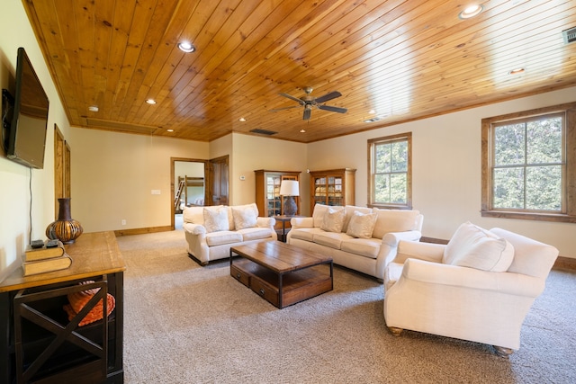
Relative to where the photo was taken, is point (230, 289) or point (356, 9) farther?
point (230, 289)

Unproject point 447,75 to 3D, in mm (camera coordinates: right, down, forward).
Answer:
(2062, -1510, 3193)

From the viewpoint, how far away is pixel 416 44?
2506 mm

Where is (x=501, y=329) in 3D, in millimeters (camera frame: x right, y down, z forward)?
(1530, 986, 1771)

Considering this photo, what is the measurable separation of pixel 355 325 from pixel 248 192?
4727 mm

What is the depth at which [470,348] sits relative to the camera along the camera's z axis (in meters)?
1.89

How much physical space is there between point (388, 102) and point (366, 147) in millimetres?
1849

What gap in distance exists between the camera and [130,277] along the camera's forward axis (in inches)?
132

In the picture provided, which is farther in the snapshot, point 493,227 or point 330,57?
point 493,227

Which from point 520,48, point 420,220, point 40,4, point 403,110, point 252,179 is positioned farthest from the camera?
point 252,179

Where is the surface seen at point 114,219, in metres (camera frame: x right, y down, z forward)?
(-4.23, 0.68, 6.05)

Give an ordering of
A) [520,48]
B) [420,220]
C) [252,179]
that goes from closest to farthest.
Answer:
1. [520,48]
2. [420,220]
3. [252,179]

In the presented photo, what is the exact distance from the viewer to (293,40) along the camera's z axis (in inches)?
94.3

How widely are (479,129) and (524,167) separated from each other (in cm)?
91

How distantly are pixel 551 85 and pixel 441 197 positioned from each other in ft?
7.23

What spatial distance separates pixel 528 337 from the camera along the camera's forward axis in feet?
6.69

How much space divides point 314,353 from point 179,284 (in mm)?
2034

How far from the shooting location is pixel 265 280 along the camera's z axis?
2818 millimetres

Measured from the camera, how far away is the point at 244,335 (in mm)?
2057

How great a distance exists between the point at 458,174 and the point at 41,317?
18.4 feet

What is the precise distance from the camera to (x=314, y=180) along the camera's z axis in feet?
22.7

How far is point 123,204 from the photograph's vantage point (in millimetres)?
6160

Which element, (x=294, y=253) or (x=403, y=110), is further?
(x=403, y=110)
